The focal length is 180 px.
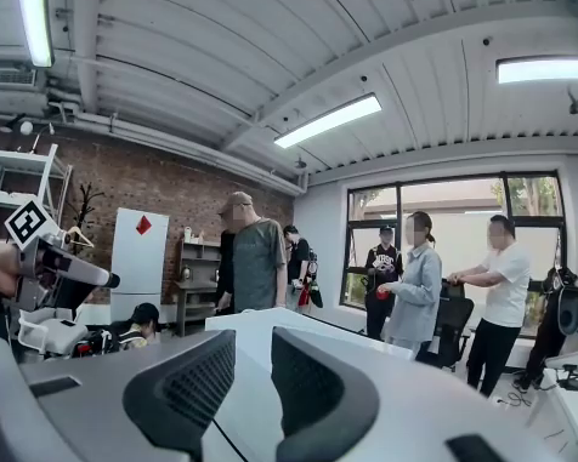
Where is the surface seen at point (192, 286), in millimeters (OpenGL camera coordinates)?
(-1304, -766, -2207)

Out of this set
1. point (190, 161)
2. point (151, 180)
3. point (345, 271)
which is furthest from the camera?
point (345, 271)

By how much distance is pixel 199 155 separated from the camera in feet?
7.832

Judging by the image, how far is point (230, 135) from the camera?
2.532 m

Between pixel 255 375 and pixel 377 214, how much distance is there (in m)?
3.501

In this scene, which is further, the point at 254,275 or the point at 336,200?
the point at 336,200

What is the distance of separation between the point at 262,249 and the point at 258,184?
2.552 meters

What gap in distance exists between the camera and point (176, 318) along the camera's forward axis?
222.9cm

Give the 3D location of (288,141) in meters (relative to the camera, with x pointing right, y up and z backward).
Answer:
(0.014, 1.081, -2.108)

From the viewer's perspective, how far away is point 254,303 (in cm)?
120.8

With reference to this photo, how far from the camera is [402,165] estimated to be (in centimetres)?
271.1

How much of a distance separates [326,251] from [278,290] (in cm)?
252.6

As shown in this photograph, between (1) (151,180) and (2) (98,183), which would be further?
(1) (151,180)

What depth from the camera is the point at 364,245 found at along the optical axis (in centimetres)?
341.0

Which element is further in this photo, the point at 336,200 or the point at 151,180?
the point at 336,200

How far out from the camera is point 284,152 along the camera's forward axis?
3.075m

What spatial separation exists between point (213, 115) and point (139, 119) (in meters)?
1.161

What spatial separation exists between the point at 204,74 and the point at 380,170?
289.2 centimetres

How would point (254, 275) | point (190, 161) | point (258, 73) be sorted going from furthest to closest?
point (190, 161) > point (258, 73) > point (254, 275)

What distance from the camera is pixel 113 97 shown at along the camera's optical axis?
4.574 ft

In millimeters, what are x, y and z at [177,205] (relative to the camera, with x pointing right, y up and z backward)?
(-1632, 399, -2398)

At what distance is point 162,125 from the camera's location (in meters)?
2.137

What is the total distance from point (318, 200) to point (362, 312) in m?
2.351
